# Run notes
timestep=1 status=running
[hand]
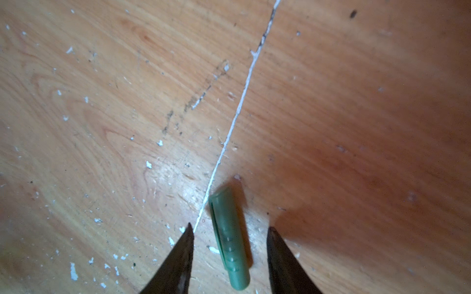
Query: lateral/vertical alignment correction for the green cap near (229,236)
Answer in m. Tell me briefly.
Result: 0.001 m to the right and 0.003 m down should do it.
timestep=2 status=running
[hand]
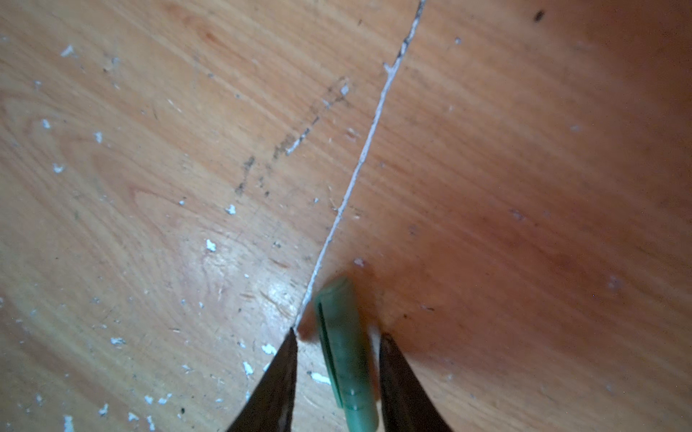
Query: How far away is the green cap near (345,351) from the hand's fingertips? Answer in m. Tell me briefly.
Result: Around 0.005 m to the green cap near (345,351).
